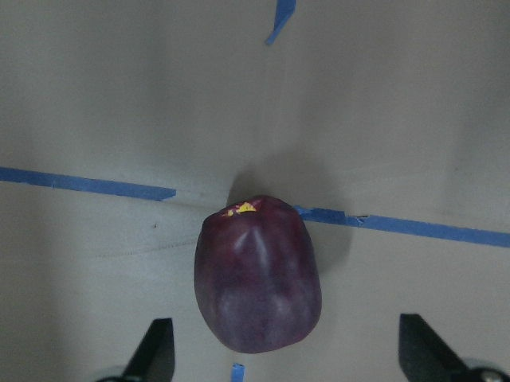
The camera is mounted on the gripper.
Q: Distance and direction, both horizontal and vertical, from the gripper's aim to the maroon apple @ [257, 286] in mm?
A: Left 11 mm / up 4 mm.
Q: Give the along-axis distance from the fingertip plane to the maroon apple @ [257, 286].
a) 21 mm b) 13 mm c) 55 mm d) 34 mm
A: d) 34 mm
